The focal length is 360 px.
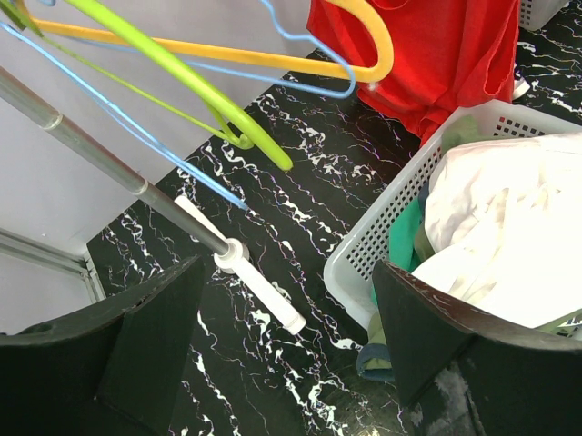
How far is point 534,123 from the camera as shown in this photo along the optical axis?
1.477 ft

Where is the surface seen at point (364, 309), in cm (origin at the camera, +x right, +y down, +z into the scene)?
(8.6, 10.5, 42.3)

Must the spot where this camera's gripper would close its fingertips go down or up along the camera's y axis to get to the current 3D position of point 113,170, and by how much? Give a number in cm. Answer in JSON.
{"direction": "up", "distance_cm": 7.5}

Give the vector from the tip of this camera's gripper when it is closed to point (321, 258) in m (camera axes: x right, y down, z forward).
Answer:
(0.050, 0.042, 0.434)

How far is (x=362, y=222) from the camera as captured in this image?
470mm

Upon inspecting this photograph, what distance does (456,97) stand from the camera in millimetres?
498

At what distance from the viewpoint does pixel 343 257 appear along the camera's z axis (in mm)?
466

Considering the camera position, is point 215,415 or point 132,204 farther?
point 132,204

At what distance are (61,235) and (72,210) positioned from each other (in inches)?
2.69

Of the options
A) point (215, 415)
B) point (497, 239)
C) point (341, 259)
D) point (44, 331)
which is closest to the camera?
point (44, 331)

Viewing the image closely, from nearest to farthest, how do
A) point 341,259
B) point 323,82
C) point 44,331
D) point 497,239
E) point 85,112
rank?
point 44,331 → point 497,239 → point 341,259 → point 85,112 → point 323,82

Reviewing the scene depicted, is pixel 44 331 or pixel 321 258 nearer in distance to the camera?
pixel 44 331

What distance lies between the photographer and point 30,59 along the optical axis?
1.685 ft

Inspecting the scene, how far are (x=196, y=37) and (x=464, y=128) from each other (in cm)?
48.0

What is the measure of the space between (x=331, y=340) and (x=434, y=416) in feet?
1.518

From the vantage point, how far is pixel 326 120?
27.61 inches

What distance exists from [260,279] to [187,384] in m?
0.206

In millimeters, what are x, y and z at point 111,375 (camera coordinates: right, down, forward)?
(-38, 32, 74)

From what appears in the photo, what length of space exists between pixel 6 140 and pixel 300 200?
48.9 centimetres

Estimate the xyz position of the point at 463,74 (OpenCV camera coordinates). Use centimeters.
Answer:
(22.0, -19.0, 45.2)

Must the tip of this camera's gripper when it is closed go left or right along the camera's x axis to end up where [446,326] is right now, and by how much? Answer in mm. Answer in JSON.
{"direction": "right", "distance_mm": 38}

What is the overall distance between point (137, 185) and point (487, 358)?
16.41 inches

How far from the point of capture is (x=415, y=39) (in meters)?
0.485

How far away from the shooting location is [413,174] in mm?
482

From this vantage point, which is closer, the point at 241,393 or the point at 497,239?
the point at 497,239

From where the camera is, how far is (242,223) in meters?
0.666

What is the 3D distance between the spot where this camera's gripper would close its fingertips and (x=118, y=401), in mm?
83
